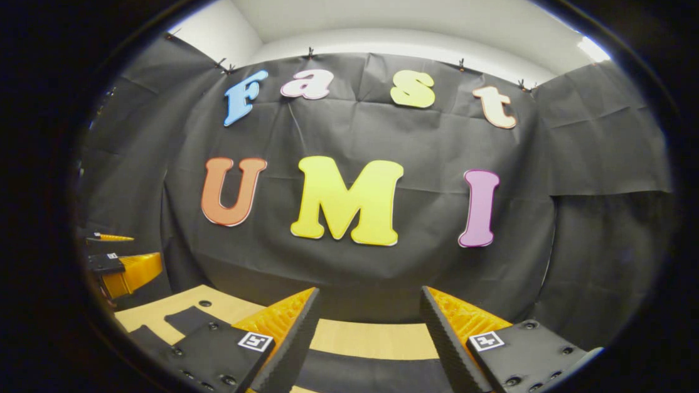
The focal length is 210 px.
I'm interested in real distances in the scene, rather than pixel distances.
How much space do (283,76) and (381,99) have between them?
0.48 metres

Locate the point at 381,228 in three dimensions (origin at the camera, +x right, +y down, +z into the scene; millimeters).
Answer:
(101, 115, 619)

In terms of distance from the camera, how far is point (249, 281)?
61.5 cm

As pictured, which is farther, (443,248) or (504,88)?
(504,88)

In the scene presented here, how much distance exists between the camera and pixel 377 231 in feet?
2.03

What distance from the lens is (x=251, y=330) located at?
0.07 m

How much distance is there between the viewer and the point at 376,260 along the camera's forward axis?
1.976ft

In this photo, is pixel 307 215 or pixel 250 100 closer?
pixel 307 215

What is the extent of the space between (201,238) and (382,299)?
2.527ft

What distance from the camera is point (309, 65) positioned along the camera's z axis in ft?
2.55

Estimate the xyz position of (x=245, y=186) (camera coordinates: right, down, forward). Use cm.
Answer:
(-38.9, -4.6, 67.9)

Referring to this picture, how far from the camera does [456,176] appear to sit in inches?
24.92

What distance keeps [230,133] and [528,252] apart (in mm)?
1380

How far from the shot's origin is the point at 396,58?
0.79 m

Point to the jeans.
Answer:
(376,379)

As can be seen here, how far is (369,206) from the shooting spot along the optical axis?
0.64m

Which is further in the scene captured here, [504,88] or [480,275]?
[504,88]

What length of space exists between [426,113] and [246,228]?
85.0 cm
